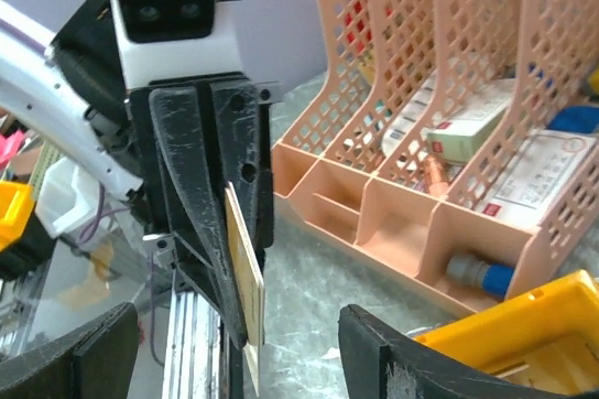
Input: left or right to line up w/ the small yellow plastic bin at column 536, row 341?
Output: Should be right.
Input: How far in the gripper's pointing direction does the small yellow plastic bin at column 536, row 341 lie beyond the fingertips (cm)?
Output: It's 9 cm.
